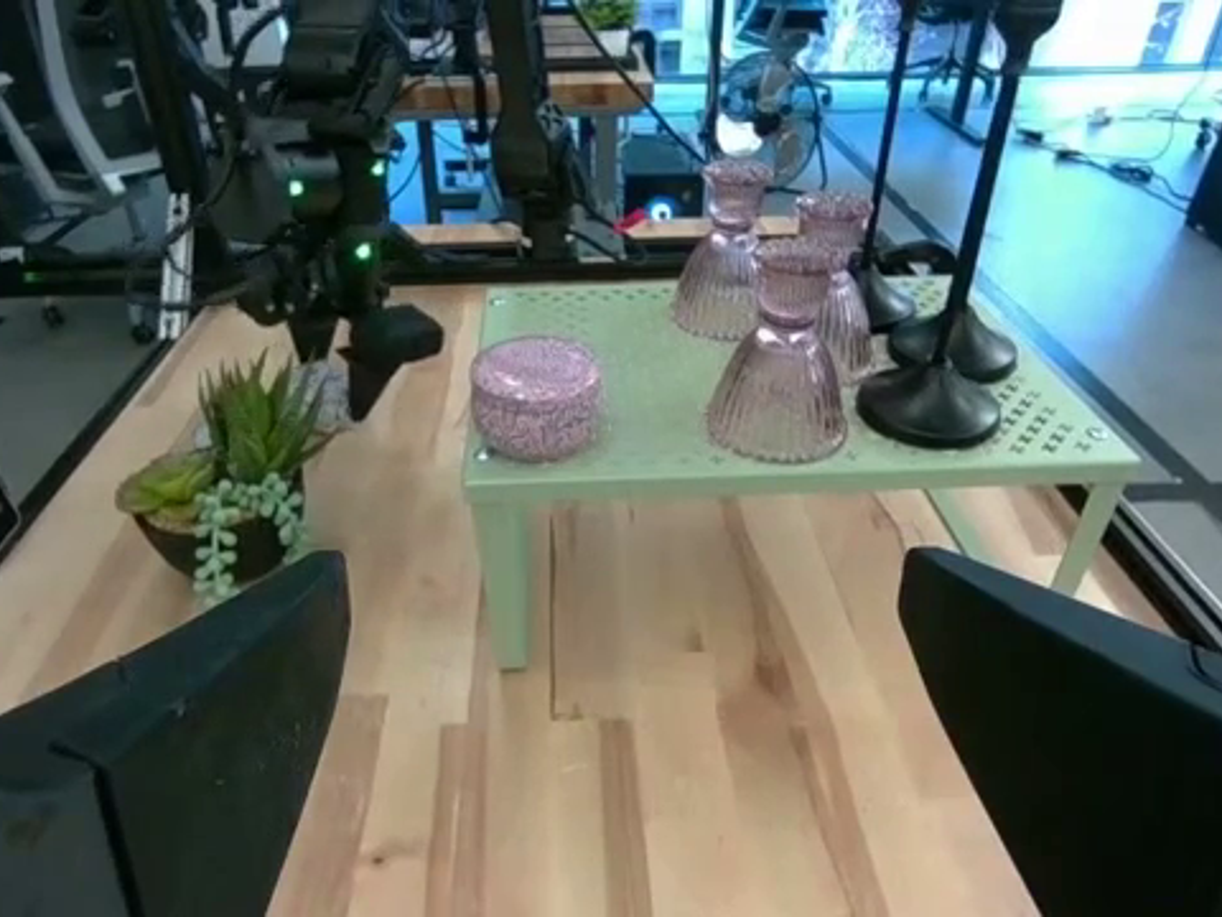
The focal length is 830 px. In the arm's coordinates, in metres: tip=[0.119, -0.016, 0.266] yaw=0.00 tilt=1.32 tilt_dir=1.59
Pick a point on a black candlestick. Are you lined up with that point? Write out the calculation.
Black candlestick: pixel (920, 403)
Spot straight below the gripper: below the image
Offset right in the image ≈ 0.152 m
Offset up in the image ≈ 0.267 m
Image right, in the arm's axes = (cos(yaw), sin(yaw)) = (cos(0.00), sin(0.00)) = (1.000, 0.000)
Image up, in the arm's axes = (-sin(yaw), cos(yaw)) = (0.000, 1.000)
Move = offset right × image right + offset up × image up = 0.152 × (1.000, 0.000) + 0.267 × (0.000, 1.000) = (0.152, 0.267) m
New position = tip + move = (0.119, -0.016) + (0.152, 0.267) = (0.271, 0.251) m
Distance to move = √(0.152² + 0.267²) = 0.307 m
Lined up (within 0.02 m)? 0.307 ≥ 0.02, so no
